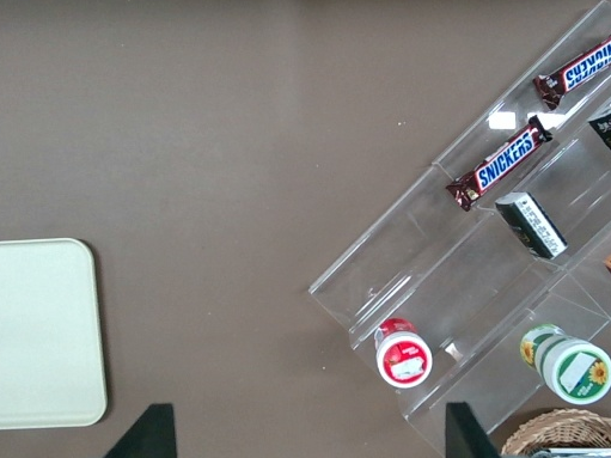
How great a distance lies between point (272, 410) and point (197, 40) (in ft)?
1.607

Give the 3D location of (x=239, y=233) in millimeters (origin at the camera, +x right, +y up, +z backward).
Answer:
(-85, -7, -628)

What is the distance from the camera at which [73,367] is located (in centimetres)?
65.7

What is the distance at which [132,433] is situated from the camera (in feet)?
0.401

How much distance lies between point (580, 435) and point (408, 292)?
0.945 ft

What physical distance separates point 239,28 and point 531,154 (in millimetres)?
389

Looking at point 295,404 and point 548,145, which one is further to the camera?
point 295,404

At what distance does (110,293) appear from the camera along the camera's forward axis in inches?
25.48

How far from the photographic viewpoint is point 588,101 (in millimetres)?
557

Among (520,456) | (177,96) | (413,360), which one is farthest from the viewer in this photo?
(177,96)

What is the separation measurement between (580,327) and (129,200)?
56.7 centimetres

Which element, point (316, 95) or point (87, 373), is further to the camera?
point (87, 373)

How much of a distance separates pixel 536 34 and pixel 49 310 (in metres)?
0.719

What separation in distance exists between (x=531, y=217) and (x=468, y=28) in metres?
0.278

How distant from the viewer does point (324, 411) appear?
0.632 meters

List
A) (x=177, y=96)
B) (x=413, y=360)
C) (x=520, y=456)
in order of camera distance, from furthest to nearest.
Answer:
(x=177, y=96)
(x=520, y=456)
(x=413, y=360)

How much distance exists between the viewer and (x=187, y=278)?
638 millimetres

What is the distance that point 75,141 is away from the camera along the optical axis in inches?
25.15

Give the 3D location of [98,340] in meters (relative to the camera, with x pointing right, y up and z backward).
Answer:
(-0.273, -0.148, -0.652)

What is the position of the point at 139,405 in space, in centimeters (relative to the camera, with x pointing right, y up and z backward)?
(-22.2, -23.9, -65.4)

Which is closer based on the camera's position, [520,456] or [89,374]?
[520,456]

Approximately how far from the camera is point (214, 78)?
619 mm

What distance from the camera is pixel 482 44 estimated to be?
0.590m
